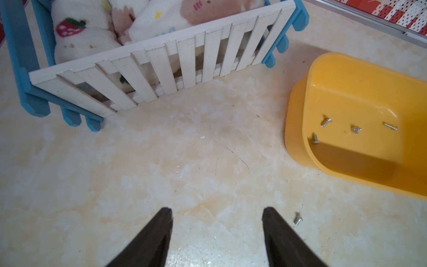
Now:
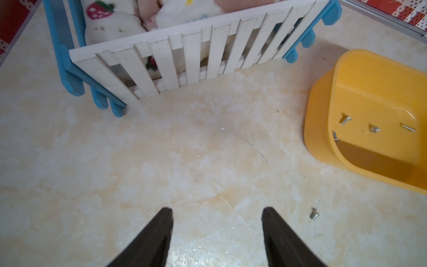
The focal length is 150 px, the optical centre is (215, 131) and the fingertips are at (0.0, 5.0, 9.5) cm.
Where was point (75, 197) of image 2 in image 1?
[53, 214]
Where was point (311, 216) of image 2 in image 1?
[294, 221]
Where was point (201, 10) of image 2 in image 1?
[169, 23]
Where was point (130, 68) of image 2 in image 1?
[98, 85]
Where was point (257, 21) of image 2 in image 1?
[223, 31]
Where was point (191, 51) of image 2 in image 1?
[160, 64]
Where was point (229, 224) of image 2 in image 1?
[211, 234]
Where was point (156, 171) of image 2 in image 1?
[135, 184]
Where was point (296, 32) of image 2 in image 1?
[270, 38]
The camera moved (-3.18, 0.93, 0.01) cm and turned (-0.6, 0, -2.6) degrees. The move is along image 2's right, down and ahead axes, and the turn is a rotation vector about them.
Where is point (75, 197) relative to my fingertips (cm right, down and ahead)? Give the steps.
In image 1: (53, 214)
Lens distortion: small
With the camera's turn undone = (53, 214) rotated by (0.6, 0, 2.6) degrees = (50, 205)
Parallax in x = 50 − 75 = -25 px
Pixels from centre = 50 − 215 = -165 px
Depth = (focal length × move right − pixels from centre × move ahead) ÷ parallax = (150 × (-3.18) − (-165) × 0.01) ÷ (-25) = (-477 − (-1.65)) ÷ (-25) = -475.35 ÷ (-25) = 19.0 cm
Right of the camera ≈ -17.9 cm
Down from the camera ≈ 7.8 cm
From the fingertips = (right, down, depth) − fingertips = (-17.9, 7.8, 19.0) − (0.0, 5.0, 9.5) = (-17.9, 2.8, 9.5) cm
Would closing now pinch that exact spot? no
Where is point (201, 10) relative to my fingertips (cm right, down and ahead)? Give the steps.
In image 1: (169, 23)
Lens distortion: small
With the camera's turn undone = (169, 23) rotated by (0.6, 0, 2.6) degrees = (174, 19)
Parallax in x = 174 − 201 = -27 px
Pixels from centre = 174 − 215 = -41 px
Depth = (focal length × move right − pixels from centre × move ahead) ÷ parallax = (150 × (-3.18) − (-41) × 0.01) ÷ (-27) = (-477 − (-0.41)) ÷ (-27) = -476.59 ÷ (-27) = 17.7 cm
Right of the camera ≈ -1.7 cm
Down from the camera ≈ -13.4 cm
From the fingertips = (right, down, depth) − fingertips = (-1.7, -13.4, 17.7) − (0.0, 5.0, 9.5) = (-1.7, -18.4, 8.2) cm
Would closing now pinch that exact spot? no
